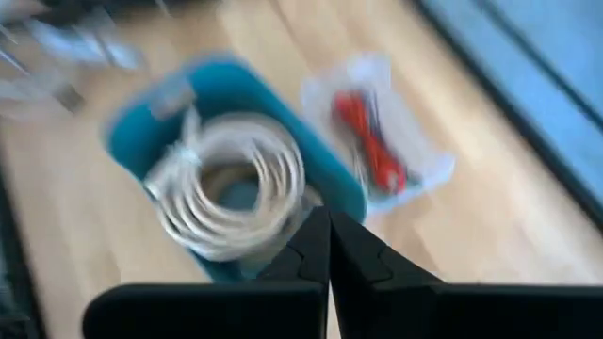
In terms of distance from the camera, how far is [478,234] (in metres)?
0.433

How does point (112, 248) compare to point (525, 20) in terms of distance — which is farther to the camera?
point (525, 20)

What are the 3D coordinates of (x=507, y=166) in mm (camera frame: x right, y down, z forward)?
(323, -5, 472)

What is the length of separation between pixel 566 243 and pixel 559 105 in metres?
0.238

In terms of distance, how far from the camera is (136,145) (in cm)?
35.8

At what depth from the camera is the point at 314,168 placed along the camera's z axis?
1.241 feet

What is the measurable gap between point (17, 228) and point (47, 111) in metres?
0.172

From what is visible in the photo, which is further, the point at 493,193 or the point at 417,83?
the point at 417,83

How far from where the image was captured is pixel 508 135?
490 millimetres

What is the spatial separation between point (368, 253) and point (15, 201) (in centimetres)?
53.3

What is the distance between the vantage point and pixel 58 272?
0.387 m

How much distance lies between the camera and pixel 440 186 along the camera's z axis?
0.454 meters

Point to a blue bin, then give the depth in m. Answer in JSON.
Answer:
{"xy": [219, 87], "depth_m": 0.396}

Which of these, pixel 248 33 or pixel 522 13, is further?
pixel 522 13

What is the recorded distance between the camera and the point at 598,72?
57.1cm

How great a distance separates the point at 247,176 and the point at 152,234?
0.487ft

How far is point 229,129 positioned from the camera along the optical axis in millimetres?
366

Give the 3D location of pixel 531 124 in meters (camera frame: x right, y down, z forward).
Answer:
(0.378, -0.072, 0.492)

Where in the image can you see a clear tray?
(377, 132)
